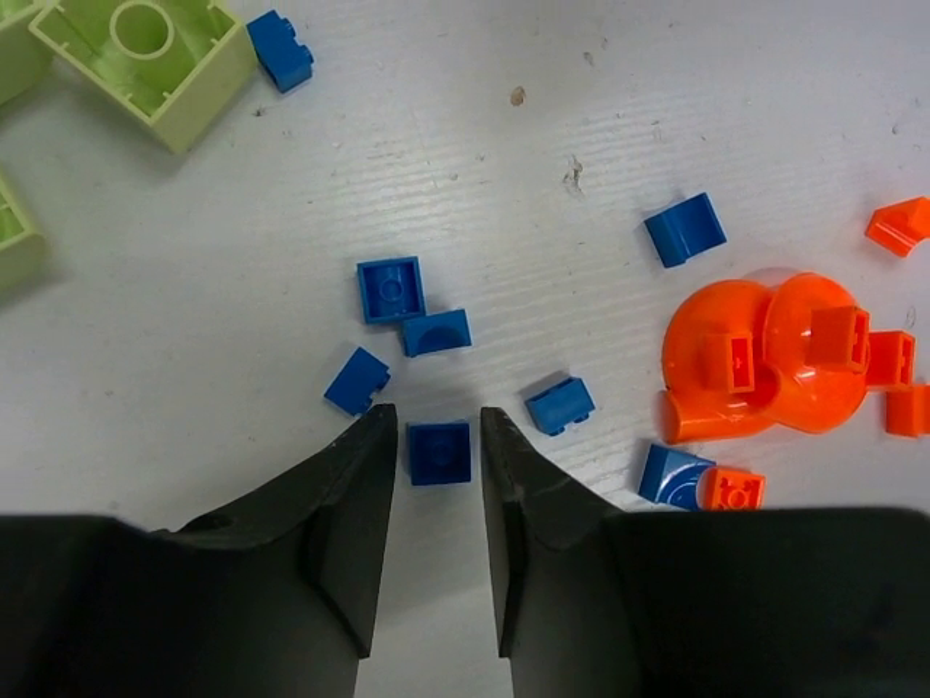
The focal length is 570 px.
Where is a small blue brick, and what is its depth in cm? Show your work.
Position in the image: (686, 231)
Edges: (654, 245), (716, 217)
Apparent span = √((716 − 654)² + (245 − 217)²) = 68 px
Real span ≈ 1.9 cm
Distance from the camera = focal length × real span ÷ apparent span = 570 × 1.9 ÷ 68 = 15.9 cm
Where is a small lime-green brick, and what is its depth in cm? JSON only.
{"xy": [172, 58], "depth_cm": 12.6}
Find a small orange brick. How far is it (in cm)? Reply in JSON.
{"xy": [731, 487], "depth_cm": 16.9}
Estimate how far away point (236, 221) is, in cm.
14.8
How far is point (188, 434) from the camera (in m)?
0.146
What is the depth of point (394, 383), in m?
0.155
